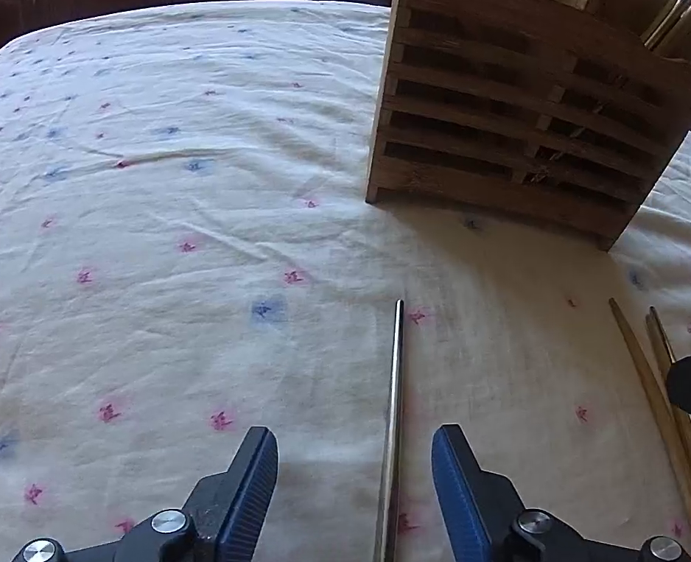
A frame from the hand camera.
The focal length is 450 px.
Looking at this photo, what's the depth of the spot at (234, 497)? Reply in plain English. Roughly 83 mm.
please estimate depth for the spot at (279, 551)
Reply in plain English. Estimated at 111 mm.
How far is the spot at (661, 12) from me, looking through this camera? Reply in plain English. 153 mm or so.
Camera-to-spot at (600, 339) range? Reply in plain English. 179 mm, roughly.
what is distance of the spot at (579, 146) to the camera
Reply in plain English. Estimated at 178 mm.
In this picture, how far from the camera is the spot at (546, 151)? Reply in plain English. The depth is 188 mm.
